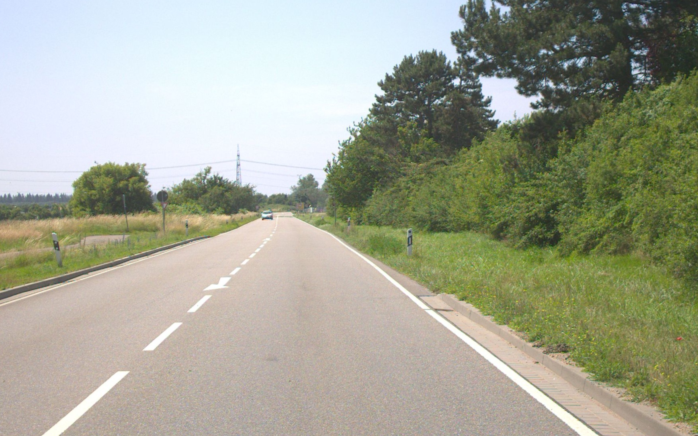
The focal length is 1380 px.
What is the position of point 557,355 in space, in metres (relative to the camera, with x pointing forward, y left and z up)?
(13.41, -2.03, -1.33)

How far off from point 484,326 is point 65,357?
597 centimetres

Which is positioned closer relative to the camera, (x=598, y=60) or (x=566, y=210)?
(x=566, y=210)

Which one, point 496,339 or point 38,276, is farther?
point 38,276

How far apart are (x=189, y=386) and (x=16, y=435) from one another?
2.53m

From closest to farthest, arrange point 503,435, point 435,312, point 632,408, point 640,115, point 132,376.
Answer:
1. point 503,435
2. point 632,408
3. point 132,376
4. point 435,312
5. point 640,115

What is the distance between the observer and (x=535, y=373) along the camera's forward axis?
12.9m

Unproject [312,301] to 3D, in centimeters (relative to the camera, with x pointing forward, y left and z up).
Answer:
(2320, 61, -140)

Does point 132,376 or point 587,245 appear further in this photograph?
point 587,245

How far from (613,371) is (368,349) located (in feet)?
14.3

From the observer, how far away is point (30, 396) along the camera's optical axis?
11.7m

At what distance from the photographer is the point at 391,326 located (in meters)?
18.2

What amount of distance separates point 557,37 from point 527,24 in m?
2.04

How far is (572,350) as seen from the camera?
13.4 metres

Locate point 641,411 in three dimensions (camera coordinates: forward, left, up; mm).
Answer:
(9824, -2084, -1371)

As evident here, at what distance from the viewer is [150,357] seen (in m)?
14.5

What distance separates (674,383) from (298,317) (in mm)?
9652

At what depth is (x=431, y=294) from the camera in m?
24.7

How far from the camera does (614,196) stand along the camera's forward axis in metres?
33.5

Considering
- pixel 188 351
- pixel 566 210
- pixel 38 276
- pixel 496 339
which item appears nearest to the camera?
pixel 188 351

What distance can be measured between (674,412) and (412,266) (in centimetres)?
2447

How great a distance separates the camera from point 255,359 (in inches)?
558

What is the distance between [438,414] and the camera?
410 inches
